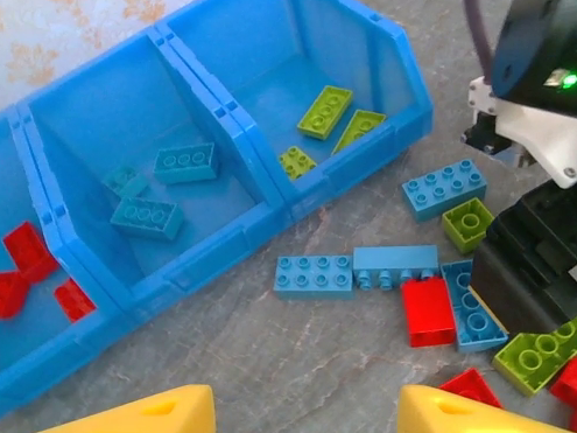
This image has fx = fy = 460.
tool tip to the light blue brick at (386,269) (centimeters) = 26
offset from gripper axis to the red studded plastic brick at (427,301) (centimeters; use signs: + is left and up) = -9, -11
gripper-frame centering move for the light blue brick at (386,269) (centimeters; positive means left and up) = -6, -10
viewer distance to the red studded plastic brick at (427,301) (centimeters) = 33
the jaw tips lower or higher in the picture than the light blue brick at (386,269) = lower
